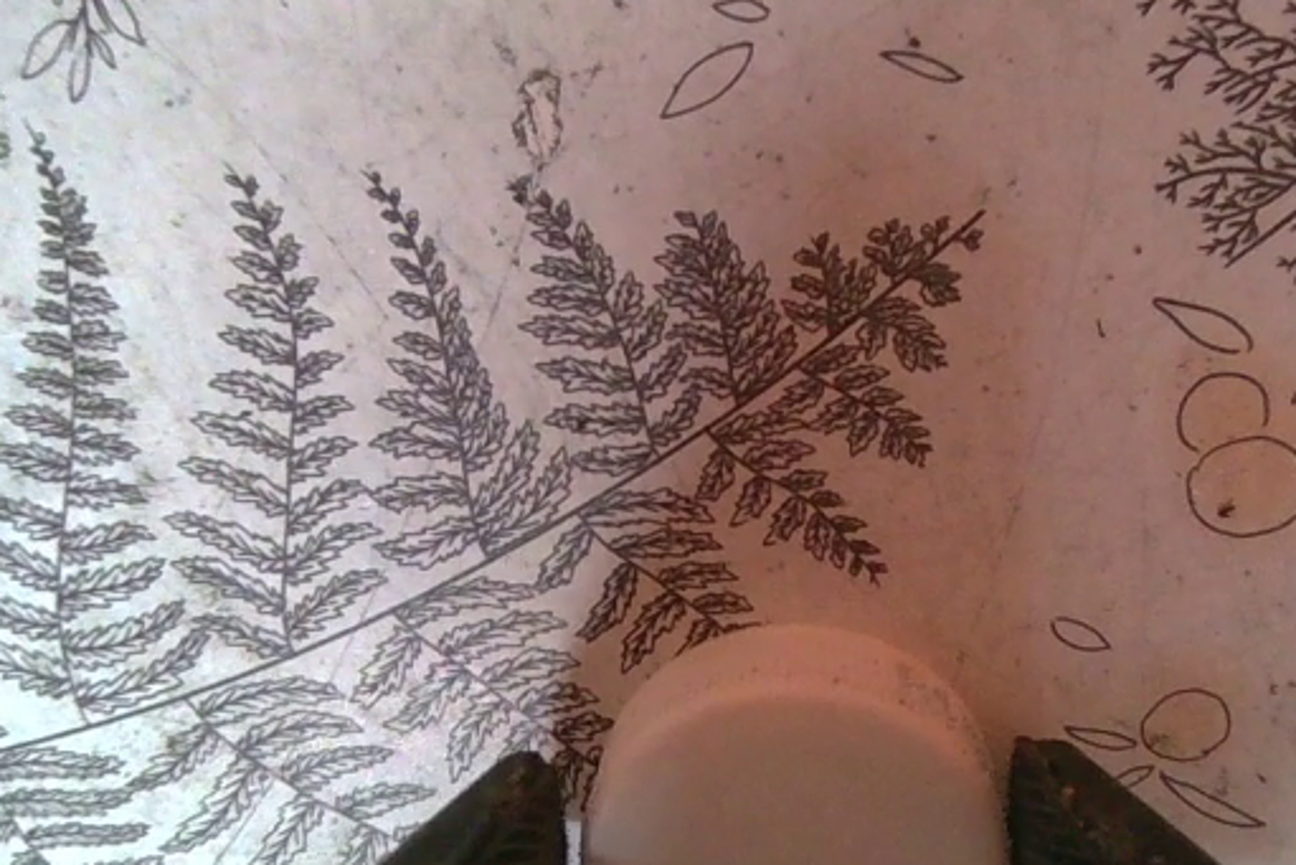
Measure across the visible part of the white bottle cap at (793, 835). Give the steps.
Real size ≈ 3.8 cm
Endpoints: (582, 835), (1005, 835)
Size in the image = 1005 - 582 = 423 px
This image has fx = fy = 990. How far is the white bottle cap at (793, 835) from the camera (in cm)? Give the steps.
Depth = focal length * real size / size in the image = 990 * 3.8 / 423 = 8.9 cm
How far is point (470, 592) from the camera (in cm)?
9.5
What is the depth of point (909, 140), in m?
0.083
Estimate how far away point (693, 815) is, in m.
0.087
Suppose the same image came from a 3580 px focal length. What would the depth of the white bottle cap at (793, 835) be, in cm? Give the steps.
Depth = focal length * real size / size in the image = 3580 * 3.8 / 423 = 32.2 cm
